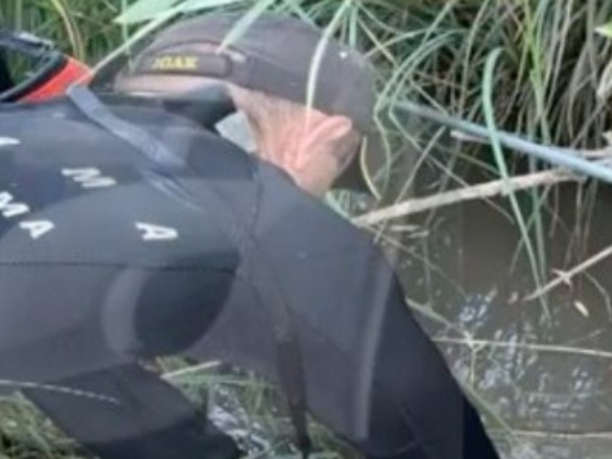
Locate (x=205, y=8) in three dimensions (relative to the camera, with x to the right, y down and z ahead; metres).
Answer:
(-0.06, -0.13, 1.02)

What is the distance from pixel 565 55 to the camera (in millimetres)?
1764

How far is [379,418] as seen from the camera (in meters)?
1.18

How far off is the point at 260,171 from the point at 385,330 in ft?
0.46

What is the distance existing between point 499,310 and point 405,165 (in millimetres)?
283

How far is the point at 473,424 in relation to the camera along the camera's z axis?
132 centimetres

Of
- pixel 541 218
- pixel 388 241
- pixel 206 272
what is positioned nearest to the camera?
pixel 206 272

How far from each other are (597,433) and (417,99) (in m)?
0.40

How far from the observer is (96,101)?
1.18 metres

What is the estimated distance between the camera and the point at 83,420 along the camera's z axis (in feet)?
4.08

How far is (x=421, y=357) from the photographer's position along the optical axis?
1.20 meters

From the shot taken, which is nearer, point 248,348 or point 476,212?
point 248,348

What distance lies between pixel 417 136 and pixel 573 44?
0.25 m

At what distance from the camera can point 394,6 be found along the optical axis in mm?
1685

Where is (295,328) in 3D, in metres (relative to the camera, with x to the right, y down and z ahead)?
(-0.01, 0.07, 1.12)

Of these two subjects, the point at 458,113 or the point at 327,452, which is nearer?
the point at 327,452

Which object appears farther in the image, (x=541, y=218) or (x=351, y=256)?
(x=541, y=218)

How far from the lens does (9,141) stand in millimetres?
1138

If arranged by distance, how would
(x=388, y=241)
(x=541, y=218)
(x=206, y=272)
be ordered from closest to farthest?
(x=206, y=272), (x=388, y=241), (x=541, y=218)

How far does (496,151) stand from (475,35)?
0.53 feet

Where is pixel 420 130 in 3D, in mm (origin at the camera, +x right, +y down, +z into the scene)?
(109, -94, 1624)

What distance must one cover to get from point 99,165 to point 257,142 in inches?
5.2

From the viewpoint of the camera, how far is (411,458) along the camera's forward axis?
122 centimetres
